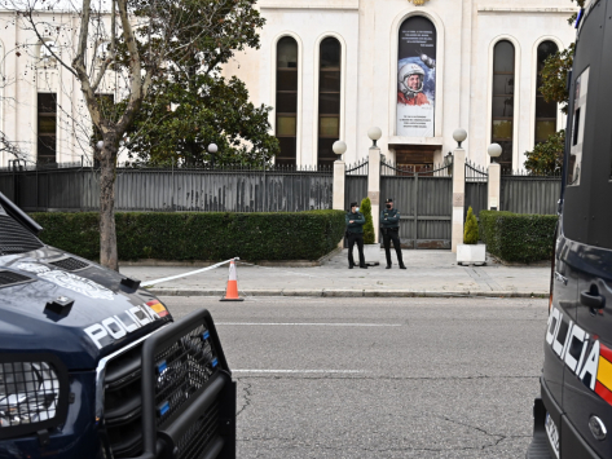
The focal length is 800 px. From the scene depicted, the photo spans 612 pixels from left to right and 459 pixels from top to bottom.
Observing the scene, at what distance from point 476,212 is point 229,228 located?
993cm

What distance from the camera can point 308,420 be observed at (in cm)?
584

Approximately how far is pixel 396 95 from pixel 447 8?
18.3 ft

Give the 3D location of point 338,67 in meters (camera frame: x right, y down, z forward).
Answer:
(1.94, -9.46, 47.35)

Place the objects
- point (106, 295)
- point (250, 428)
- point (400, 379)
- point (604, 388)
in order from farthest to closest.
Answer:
point (400, 379)
point (250, 428)
point (106, 295)
point (604, 388)

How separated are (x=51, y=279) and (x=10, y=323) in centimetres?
62

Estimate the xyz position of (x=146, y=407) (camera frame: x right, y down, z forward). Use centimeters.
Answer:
(-49, 56, 254)

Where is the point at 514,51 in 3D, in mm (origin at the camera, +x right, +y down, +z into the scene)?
(12028, -10324, 45688)

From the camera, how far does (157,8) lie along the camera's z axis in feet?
69.7

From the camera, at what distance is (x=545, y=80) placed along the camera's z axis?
80.1ft

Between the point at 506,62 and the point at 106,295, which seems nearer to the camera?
the point at 106,295

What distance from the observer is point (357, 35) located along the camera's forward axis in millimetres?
46248

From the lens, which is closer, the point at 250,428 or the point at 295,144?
the point at 250,428

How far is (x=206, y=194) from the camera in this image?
24.1 metres

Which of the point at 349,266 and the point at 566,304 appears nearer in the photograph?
the point at 566,304

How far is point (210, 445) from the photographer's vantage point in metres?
3.23

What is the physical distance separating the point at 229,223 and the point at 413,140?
27.0 meters

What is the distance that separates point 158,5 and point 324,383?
1731 cm

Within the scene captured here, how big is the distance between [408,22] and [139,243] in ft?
97.1

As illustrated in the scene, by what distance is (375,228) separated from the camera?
27038 mm

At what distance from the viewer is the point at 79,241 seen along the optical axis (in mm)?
21133

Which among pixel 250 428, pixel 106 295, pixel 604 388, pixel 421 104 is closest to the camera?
pixel 604 388

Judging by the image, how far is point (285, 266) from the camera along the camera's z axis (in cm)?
2013
